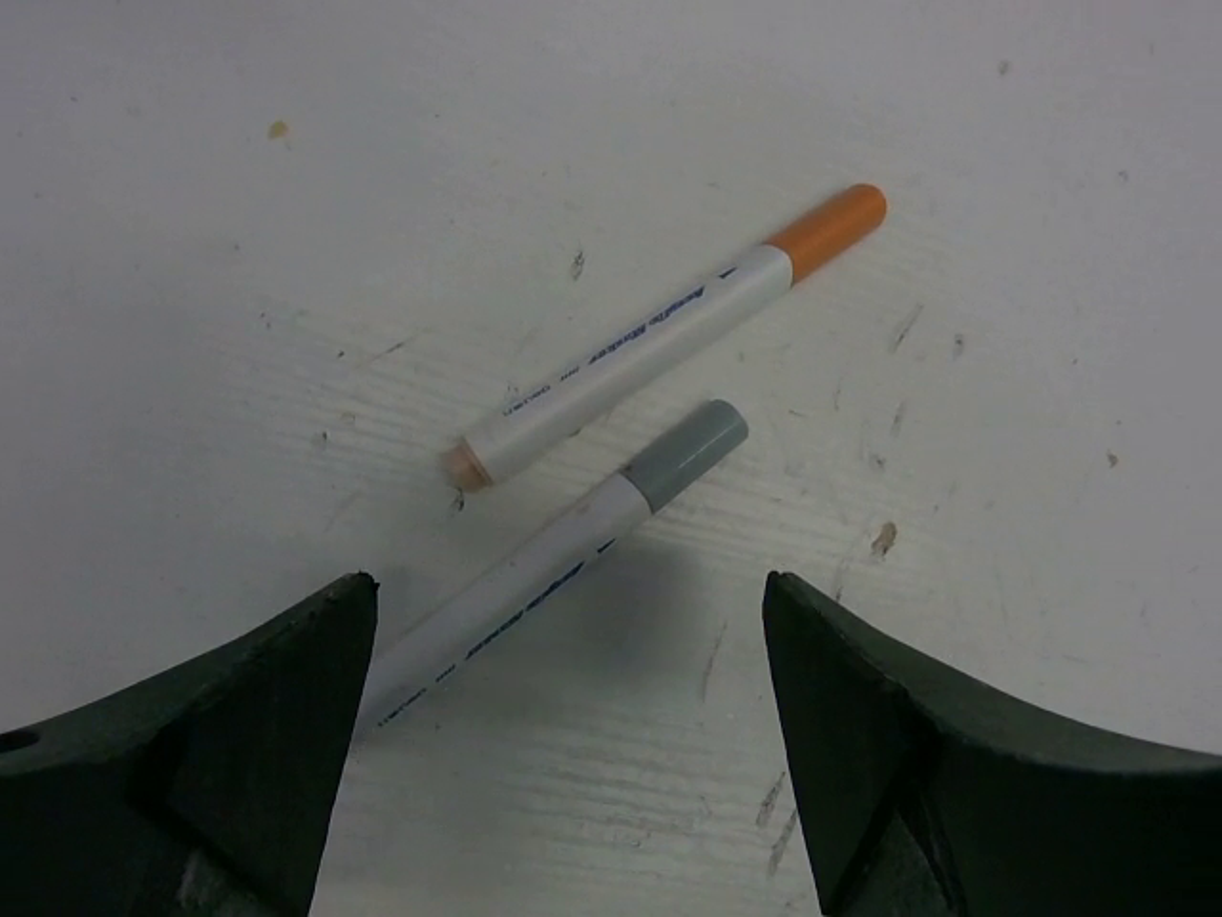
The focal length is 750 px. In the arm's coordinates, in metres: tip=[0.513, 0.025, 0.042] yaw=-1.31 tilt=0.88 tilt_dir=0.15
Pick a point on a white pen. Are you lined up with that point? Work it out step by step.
White pen: at (566, 545)
Where the gripper would land if lowered vertically: (571, 573)
Offset right in the image ≈ -0.001 m
Offset up in the image ≈ 0.007 m
Image right, in the arm's axes = (cos(yaw), sin(yaw)) = (cos(-1.31), sin(-1.31)) = (0.258, -0.966)
Image up, in the arm's axes = (-sin(yaw), cos(yaw)) = (0.966, 0.258)
Move = offset right × image right + offset up × image up = -0.001 × (0.258, -0.966) + 0.007 × (0.966, 0.258) = (0.007, 0.003) m
Target = tip + move = (0.513, 0.025) + (0.007, 0.003) = (0.520, 0.028) m
Length of the move = √(0.007² + 0.003²) = 0.008 m
Lined up (within 0.02 m)? 0.008 < 0.02, so yes
